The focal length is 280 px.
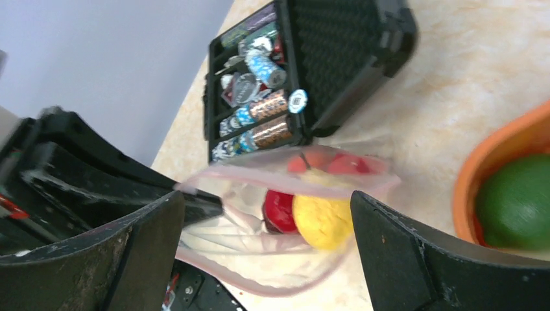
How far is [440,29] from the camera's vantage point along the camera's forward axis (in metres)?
0.421

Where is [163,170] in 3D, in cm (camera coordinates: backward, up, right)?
(-71.8, -3.4, -28.6)

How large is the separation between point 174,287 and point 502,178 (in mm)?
577

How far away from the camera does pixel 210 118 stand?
1.907ft

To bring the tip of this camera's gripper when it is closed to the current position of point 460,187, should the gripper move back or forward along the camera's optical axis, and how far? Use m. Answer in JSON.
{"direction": "forward", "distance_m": 0.059}

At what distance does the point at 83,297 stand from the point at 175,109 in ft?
2.639

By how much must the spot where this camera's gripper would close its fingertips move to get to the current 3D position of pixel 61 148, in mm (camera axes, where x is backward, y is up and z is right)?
(-1, 25, -111)

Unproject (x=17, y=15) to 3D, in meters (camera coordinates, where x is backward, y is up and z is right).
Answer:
(-0.517, 0.264, -0.479)

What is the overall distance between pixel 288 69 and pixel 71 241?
46.1cm

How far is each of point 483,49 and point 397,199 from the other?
0.238 m

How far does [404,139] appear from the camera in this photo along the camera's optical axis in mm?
407

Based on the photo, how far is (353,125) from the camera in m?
0.458

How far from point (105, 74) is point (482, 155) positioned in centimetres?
73.7

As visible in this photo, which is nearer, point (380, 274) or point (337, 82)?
point (380, 274)

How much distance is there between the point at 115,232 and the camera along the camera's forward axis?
8.7cm

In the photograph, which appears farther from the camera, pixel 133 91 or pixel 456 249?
pixel 133 91

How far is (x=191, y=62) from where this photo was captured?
794 mm

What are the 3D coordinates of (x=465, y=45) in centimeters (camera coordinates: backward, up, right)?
(-39.5, 16.0, 27.1)

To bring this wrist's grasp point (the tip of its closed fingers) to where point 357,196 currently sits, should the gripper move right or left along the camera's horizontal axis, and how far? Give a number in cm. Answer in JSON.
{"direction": "right", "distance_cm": 4.4}

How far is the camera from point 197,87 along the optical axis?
28.88 inches

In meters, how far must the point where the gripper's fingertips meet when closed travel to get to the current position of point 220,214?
0.085

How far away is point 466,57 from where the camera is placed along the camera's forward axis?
1.277 ft

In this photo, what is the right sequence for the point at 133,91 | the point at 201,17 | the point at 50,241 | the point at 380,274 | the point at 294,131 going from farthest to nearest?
the point at 201,17 > the point at 133,91 > the point at 294,131 > the point at 50,241 > the point at 380,274

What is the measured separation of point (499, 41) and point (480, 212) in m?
0.285

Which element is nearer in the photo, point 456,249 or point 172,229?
point 456,249

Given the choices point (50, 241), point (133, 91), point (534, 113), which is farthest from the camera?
point (133, 91)

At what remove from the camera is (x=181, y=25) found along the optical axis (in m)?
0.737
